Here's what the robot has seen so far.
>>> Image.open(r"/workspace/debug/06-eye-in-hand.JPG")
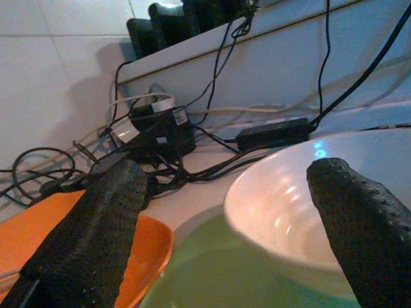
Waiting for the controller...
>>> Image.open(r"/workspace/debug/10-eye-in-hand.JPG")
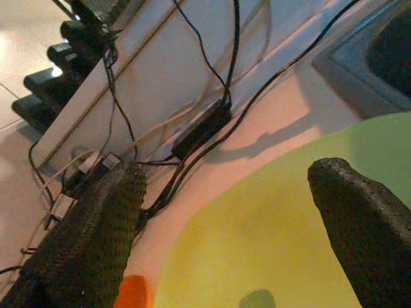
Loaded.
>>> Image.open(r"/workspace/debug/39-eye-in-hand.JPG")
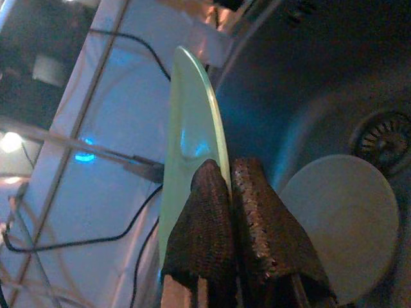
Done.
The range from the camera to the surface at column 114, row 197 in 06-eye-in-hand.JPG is 74 mm.
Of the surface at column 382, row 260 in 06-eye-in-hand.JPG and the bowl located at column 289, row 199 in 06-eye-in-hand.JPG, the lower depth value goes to the surface at column 382, row 260 in 06-eye-in-hand.JPG.
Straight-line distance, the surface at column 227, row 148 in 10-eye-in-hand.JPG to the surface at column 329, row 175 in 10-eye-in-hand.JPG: 305 mm.
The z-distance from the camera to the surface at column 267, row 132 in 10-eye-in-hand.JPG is 328 mm.
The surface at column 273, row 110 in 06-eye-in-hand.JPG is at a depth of 500 mm.
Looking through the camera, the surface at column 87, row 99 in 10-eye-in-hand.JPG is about 522 mm away.
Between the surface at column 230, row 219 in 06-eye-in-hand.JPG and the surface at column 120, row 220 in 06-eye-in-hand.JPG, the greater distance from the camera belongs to the surface at column 230, row 219 in 06-eye-in-hand.JPG.
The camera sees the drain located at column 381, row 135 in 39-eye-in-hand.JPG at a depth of 348 mm.
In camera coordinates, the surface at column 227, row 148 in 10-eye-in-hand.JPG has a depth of 389 mm.
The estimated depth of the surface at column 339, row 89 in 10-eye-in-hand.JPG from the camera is 273 mm.
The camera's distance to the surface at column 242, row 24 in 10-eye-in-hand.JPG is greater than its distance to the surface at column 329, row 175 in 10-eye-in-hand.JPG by 330 mm.
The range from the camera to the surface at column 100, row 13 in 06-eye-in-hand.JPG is 702 mm.
